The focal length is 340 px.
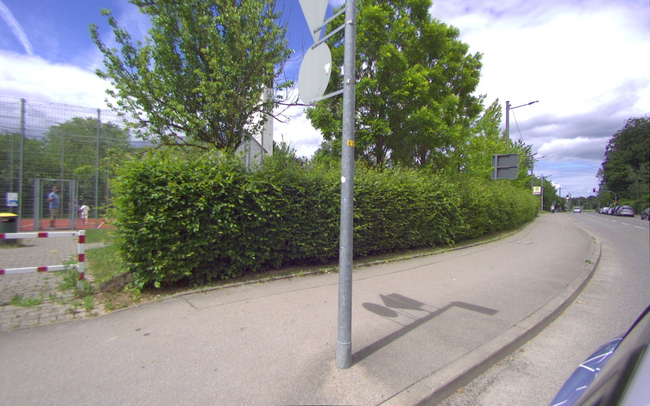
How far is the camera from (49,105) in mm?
13979

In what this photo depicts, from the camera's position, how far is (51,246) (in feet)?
30.1

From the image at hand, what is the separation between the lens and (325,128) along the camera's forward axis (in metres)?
11.1

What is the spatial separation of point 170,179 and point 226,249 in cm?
133

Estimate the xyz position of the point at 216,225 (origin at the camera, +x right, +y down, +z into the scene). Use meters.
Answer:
(-1.58, 0.39, 5.10)

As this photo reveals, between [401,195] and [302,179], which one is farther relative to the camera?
[401,195]

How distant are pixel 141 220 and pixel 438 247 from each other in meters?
7.47

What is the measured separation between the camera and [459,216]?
1027cm

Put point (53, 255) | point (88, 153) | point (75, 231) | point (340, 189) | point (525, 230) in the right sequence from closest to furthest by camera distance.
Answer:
1. point (75, 231)
2. point (340, 189)
3. point (53, 255)
4. point (525, 230)
5. point (88, 153)

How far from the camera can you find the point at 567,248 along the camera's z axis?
10.2m

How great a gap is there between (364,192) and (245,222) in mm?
2971

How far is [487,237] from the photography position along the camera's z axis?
476 inches

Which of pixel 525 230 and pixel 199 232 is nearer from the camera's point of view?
pixel 199 232

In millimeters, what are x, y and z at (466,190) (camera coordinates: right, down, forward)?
(4597, -247, 10599)

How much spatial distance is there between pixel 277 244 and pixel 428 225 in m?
4.93

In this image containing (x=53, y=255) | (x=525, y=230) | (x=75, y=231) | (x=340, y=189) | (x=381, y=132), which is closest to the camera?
(x=75, y=231)

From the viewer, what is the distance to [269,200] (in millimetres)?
5743

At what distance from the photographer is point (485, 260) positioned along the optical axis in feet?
26.1

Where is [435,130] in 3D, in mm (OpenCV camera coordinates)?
(3401, -1967, 9925)

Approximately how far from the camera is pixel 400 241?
848 centimetres

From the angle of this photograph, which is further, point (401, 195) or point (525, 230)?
point (525, 230)

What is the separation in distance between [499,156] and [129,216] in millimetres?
22217

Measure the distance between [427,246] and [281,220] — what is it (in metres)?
5.11
